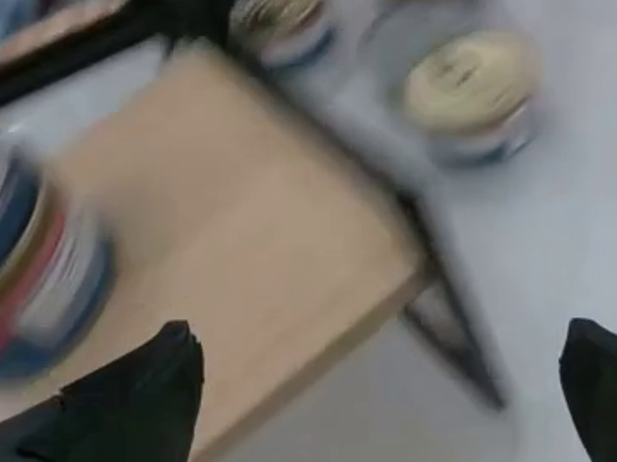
Operator: What is the distance between the camera and the surface at <134, 255>?
Robot: 216 mm
Operator: Could you figure out which of the surface at <291, 292> and the surface at <133, 100> is farther away?
Robot: the surface at <133, 100>
Operator: Is the surface at <555, 60> in excess of 800 mm from the lens? (yes/no)
Robot: no
Operator: What's the depth to the surface at <98, 155>?
Robot: 268 mm
Operator: Tell me how far into the scene the surface at <506, 452> sits, measured from the camera.
Robot: 268 mm
